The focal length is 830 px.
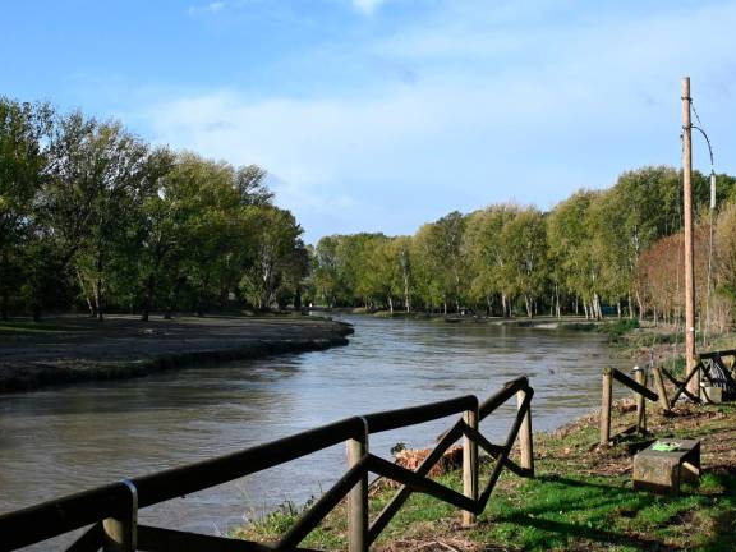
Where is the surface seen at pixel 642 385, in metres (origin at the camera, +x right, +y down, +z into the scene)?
(4.70, 1.87, 14.00)

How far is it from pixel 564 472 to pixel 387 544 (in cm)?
385

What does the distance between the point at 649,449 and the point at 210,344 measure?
37.8m

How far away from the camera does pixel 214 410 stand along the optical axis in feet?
77.2

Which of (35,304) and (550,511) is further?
(35,304)

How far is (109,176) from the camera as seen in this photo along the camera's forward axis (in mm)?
61599

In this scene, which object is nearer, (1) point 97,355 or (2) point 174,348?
(1) point 97,355

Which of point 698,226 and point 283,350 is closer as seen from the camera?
point 283,350

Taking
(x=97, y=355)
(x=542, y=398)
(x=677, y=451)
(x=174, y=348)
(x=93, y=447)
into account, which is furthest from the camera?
(x=174, y=348)

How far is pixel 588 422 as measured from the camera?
16.3 m

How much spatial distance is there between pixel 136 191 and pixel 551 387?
44537 millimetres

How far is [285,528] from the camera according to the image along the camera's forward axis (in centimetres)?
862

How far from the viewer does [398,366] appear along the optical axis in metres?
40.4

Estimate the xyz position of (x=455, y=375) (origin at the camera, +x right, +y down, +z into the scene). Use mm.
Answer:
(3777, 4270, 35557)

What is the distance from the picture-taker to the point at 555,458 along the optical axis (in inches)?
454

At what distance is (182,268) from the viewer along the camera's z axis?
69.5 meters

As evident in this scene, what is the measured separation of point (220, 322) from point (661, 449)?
219ft

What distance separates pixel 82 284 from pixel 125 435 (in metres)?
50.1

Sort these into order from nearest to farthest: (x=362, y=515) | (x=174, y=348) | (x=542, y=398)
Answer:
(x=362, y=515), (x=542, y=398), (x=174, y=348)

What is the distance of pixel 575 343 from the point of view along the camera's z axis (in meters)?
60.9

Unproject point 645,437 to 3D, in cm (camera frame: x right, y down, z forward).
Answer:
(430, 250, 1263)

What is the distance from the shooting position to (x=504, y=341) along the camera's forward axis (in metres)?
62.7

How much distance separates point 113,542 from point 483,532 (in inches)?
175
